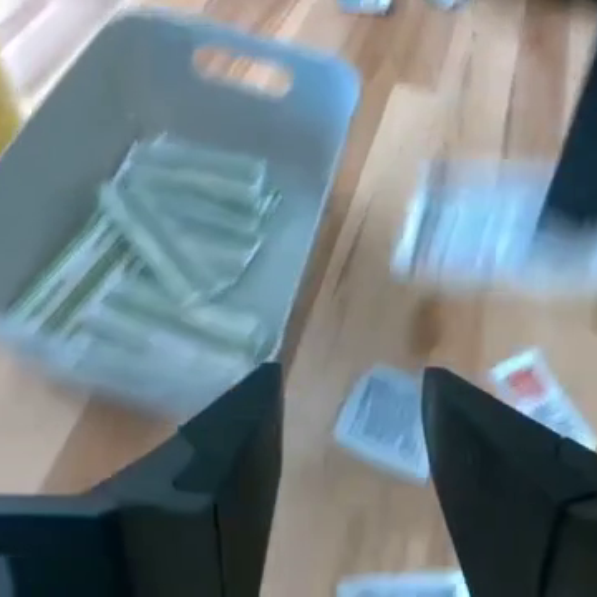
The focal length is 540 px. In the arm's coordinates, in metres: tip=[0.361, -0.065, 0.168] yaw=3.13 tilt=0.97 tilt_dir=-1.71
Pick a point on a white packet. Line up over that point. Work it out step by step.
White packet: at (378, 431)
Where the gripper would land: (277, 549)
Gap right in the picture ≈ 0.048 m
Gap up in the picture ≈ 0.055 m
Picture right, in the arm's axes = (cos(yaw), sin(yaw)) = (cos(3.13), sin(3.13)) = (-1.000, 0.012)
Picture up, in the arm's axes = (-sin(yaw), cos(yaw)) = (-0.012, -1.000)
Move = gap right * picture right + gap up * picture up = 0.048 * (-1.000, 0.012) + 0.055 * (-0.012, -1.000) = (-0.049, -0.054) m
New position = tip + move = (0.361, -0.065) + (-0.049, -0.054) = (0.312, -0.119) m
Length of the move = sqrt((-0.049)^2 + (-0.054)^2) = 0.073 m
Lined up to begin with (within 0.02 m)? 0.073 >= 0.02, so no
